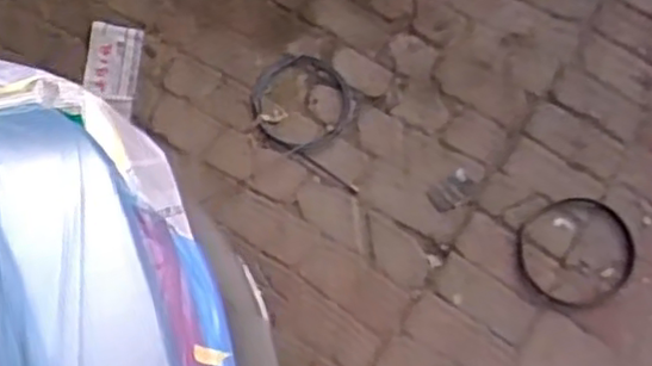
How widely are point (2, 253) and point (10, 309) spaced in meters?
0.042

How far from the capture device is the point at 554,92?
206.6 centimetres

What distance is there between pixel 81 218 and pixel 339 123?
1.374 m

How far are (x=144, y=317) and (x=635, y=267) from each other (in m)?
1.602

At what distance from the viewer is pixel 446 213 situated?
6.127 feet

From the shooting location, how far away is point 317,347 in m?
1.801

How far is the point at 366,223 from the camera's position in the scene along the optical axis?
6.072 ft

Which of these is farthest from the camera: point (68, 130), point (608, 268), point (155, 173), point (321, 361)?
point (608, 268)

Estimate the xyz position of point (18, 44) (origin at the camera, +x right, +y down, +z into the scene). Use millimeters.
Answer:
(-813, -367, 1999)

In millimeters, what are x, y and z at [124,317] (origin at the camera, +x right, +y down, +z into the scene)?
(-153, 102, 580)

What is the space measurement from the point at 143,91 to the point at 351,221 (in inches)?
24.04

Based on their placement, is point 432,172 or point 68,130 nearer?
point 68,130

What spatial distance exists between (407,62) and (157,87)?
63.1cm

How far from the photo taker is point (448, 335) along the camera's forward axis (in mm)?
1787

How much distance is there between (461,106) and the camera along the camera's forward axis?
2.005m

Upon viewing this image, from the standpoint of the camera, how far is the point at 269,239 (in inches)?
73.17

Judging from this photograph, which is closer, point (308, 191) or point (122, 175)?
point (122, 175)

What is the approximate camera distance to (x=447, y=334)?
178.7 centimetres

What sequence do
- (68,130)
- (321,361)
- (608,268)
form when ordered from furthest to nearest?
(608,268) > (321,361) > (68,130)

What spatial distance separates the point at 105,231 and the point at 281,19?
151.8cm

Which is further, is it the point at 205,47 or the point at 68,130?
the point at 205,47

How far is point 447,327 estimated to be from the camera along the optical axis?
178.9 cm

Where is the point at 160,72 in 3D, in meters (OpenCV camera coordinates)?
(-0.421, -0.282, 1.957)
